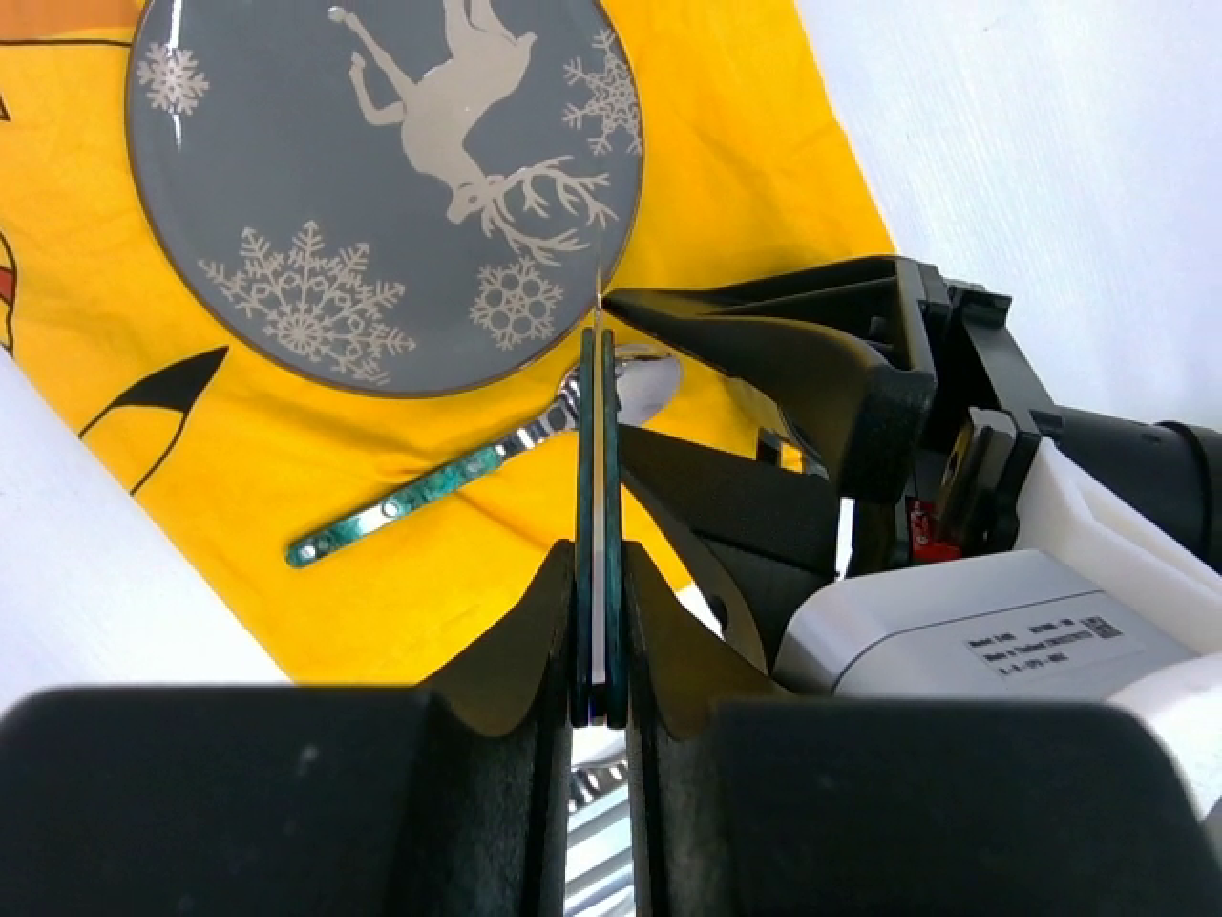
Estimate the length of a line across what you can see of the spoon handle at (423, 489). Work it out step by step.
Real size ≈ 15.3 cm
Edges: (288, 563), (566, 413)
Size in the image = √((566 − 288)² + (563 − 413)²) = 316 px
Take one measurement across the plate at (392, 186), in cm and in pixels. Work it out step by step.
Real size ≈ 20.8 cm
Edges: (142, 197), (636, 197)
Size in the image = 636 − 142 = 494 px
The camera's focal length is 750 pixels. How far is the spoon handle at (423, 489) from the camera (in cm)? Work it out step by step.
Depth = focal length × real size ÷ size in the image = 750 × 15.3 ÷ 316 = 36.3 cm
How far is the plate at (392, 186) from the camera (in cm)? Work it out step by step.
Depth = focal length × real size ÷ size in the image = 750 × 20.8 ÷ 494 = 31.6 cm
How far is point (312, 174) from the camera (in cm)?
32.5
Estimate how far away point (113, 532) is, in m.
0.352
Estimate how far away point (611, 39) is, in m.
0.321
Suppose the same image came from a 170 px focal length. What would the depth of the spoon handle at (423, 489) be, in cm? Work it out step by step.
Depth = focal length × real size ÷ size in the image = 170 × 15.3 ÷ 316 = 8.2 cm
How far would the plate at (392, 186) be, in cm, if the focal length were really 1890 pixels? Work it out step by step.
Depth = focal length × real size ÷ size in the image = 1890 × 20.8 ÷ 494 = 79.6 cm
